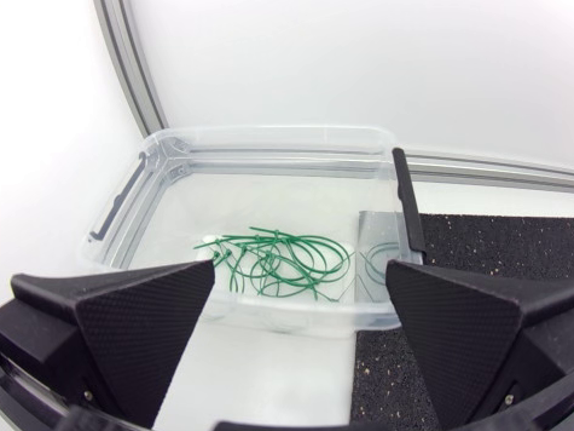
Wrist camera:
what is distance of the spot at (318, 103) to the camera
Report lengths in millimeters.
410
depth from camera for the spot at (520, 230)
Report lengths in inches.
12.9
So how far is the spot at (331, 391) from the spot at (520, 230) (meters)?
0.378
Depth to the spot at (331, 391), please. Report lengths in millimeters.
256
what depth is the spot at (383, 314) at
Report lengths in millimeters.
146
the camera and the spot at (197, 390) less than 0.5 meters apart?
Yes.
